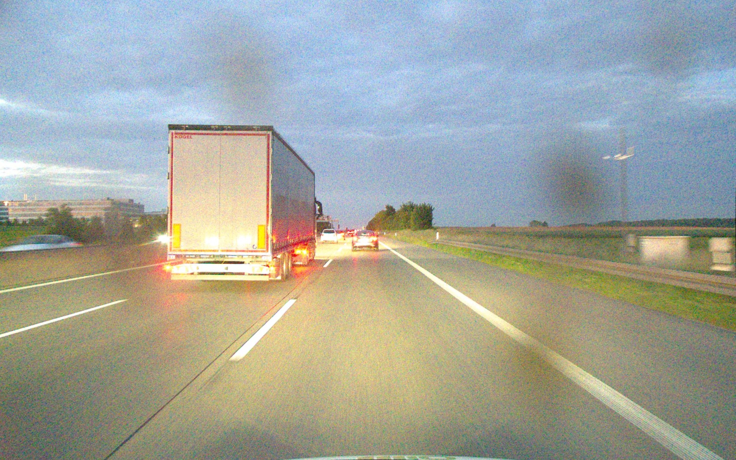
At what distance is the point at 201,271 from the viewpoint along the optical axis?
13950 millimetres

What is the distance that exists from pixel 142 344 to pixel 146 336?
609mm

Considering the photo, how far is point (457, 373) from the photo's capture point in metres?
6.76

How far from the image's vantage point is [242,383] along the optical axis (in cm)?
632

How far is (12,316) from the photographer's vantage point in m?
10.9

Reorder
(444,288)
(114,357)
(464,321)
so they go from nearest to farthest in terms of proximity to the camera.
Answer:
1. (114,357)
2. (464,321)
3. (444,288)

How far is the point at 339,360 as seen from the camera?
7417 millimetres

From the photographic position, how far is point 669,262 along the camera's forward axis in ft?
45.9

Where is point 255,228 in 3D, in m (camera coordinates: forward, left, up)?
(13.91, 2.66, -0.05)

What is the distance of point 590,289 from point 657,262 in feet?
6.58

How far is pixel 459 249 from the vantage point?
3952cm

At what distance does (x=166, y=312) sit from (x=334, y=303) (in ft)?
11.4

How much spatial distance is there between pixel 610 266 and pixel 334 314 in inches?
318

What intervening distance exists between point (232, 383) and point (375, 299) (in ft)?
25.6

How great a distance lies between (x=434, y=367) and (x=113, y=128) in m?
9.65

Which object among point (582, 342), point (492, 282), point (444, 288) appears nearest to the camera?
point (582, 342)

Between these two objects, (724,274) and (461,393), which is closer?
(461,393)

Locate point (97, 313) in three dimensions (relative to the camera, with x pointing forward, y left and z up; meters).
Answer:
(11.40, 5.10, -1.53)

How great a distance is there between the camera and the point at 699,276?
11427mm

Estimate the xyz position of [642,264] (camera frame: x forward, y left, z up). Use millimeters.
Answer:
(16034, -6958, -941)

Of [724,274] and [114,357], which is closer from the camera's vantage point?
[114,357]

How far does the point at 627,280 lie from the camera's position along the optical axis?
590 inches
